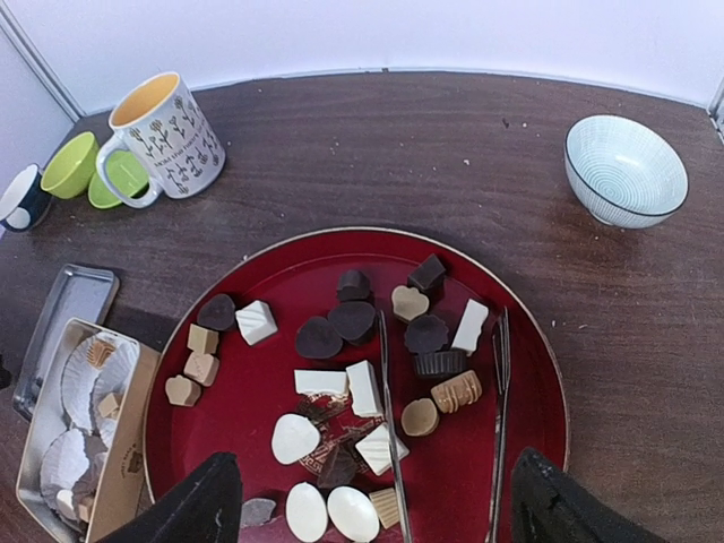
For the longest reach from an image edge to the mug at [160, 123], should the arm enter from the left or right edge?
right
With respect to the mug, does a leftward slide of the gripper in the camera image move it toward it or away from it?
toward it
